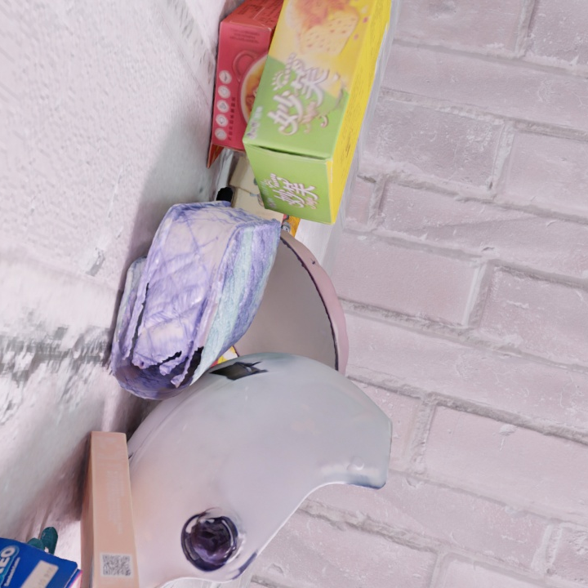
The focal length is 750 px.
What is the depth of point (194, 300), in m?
0.55
